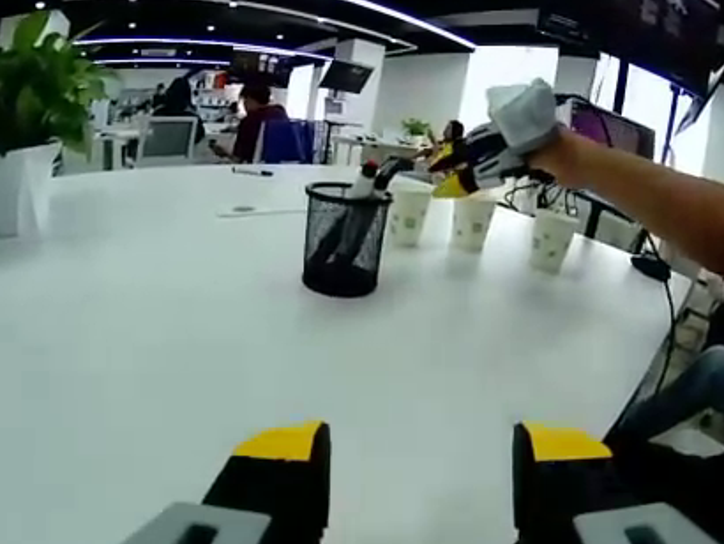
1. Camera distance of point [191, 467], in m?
0.163
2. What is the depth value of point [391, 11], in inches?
168.7
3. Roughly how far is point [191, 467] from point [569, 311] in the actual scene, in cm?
40.7
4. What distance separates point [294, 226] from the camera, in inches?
22.4
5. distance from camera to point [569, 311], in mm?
389
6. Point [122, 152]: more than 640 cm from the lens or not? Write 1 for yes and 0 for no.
0
